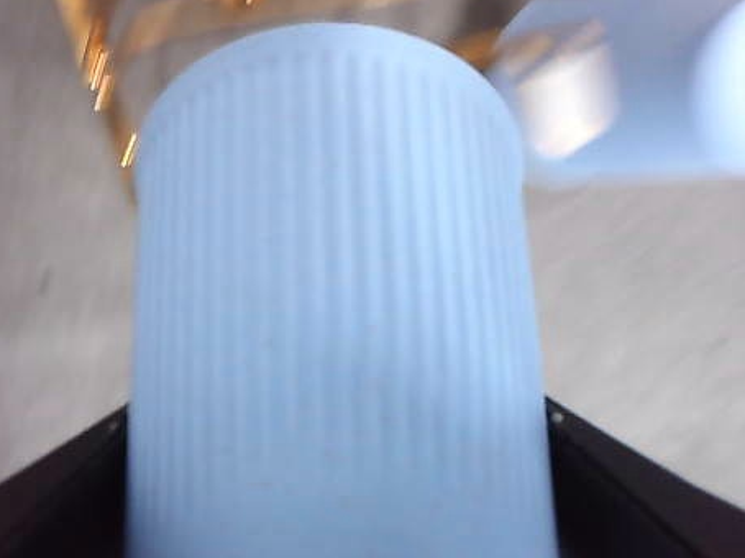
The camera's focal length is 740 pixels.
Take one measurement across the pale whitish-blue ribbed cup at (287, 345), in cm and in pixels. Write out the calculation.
Actual size ≈ 5.8 cm
Edge pixels: (137, 345), (537, 345)
Size in the image = 537 - 137 = 400 px
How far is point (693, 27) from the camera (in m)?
0.232
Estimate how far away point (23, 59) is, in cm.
29.1
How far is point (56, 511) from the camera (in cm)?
9.6
